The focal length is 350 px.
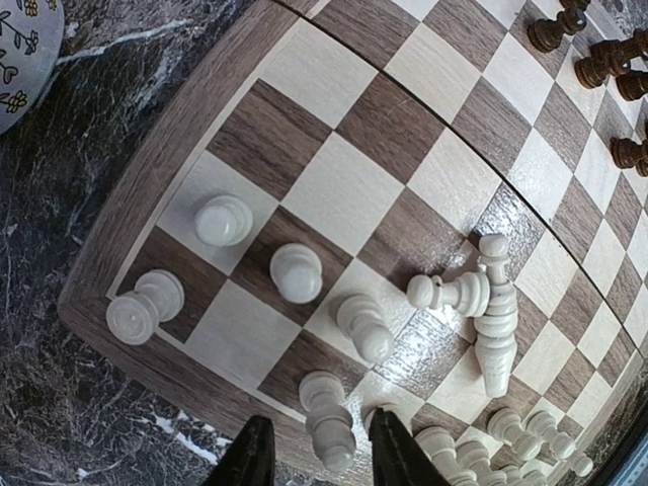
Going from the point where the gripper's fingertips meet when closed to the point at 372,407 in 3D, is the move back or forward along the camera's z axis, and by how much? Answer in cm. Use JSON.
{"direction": "forward", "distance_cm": 3.2}

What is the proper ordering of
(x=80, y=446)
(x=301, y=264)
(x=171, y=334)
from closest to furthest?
1. (x=301, y=264)
2. (x=171, y=334)
3. (x=80, y=446)

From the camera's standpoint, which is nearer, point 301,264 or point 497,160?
point 301,264

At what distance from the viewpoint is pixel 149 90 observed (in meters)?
0.124

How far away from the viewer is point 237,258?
112 mm

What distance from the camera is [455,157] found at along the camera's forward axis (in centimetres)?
11.5

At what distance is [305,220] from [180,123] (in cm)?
5.3

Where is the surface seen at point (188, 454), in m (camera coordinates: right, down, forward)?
(-0.064, 0.105, 0.145)

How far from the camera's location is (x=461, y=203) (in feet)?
0.385

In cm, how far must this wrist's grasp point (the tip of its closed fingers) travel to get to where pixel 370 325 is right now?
3.4

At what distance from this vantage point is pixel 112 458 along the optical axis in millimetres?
141

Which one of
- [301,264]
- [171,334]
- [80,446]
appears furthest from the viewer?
[80,446]

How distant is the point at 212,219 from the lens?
8.3 cm

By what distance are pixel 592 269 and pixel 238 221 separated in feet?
0.520

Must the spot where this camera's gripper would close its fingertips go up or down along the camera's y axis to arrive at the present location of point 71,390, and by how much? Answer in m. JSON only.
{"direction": "down", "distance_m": 0.020}

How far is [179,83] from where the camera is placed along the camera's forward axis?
0.126m

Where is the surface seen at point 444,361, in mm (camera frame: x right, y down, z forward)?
(51, 46, 125)

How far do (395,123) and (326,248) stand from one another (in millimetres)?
49

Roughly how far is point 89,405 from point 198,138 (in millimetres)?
142

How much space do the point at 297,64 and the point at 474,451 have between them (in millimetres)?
174

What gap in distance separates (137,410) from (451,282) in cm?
15.1

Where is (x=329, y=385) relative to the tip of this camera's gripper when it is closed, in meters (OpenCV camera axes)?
(0.002, -0.006, 0.020)

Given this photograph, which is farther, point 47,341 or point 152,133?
point 47,341

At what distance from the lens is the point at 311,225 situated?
0.371 feet

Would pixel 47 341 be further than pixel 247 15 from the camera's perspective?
Yes

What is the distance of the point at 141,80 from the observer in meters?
0.123

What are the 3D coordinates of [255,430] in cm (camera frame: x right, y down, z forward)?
(-1.6, 4.8, 8.0)
